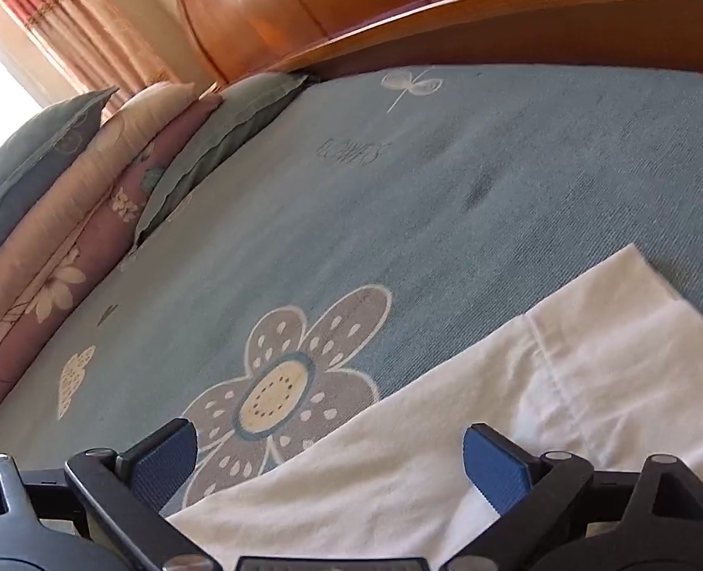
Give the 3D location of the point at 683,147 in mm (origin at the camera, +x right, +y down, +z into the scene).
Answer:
(153, -66, 177)

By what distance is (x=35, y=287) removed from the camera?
74.7 cm

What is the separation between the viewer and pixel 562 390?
0.446ft

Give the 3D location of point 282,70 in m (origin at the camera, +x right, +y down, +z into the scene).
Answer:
(-0.121, -0.389, 0.800)

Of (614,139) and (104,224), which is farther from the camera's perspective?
(104,224)

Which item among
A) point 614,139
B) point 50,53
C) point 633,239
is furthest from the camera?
point 50,53

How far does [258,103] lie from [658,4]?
0.683 metres

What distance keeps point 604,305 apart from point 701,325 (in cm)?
3.5

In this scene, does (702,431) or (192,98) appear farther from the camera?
(192,98)

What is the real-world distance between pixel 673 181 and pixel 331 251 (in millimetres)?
209

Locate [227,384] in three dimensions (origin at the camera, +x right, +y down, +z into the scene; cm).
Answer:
(-7.5, 5.9, 28.1)

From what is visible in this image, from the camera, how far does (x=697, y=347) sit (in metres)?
0.113

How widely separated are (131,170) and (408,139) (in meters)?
0.605

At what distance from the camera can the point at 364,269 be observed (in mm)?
272

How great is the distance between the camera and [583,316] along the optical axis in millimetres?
147

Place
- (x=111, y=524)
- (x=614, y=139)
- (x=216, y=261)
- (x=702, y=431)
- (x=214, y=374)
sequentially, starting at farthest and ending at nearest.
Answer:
1. (x=216, y=261)
2. (x=214, y=374)
3. (x=614, y=139)
4. (x=702, y=431)
5. (x=111, y=524)

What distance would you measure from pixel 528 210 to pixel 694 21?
0.519 ft

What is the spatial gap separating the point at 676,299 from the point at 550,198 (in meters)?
0.093

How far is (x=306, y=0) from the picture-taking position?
22.82 inches

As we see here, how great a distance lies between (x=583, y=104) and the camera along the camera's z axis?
0.817 feet

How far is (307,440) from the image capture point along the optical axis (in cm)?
20.2

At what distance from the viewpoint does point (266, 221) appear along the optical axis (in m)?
0.418

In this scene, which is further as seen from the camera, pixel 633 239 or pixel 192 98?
pixel 192 98
